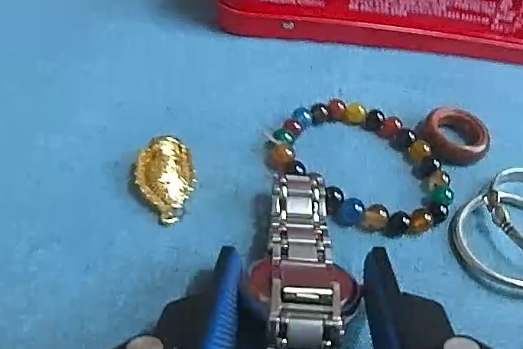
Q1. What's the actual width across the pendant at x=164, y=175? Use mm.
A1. Probably around 19 millimetres.

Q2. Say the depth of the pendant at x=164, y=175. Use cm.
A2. Its depth is about 13.9 centimetres.

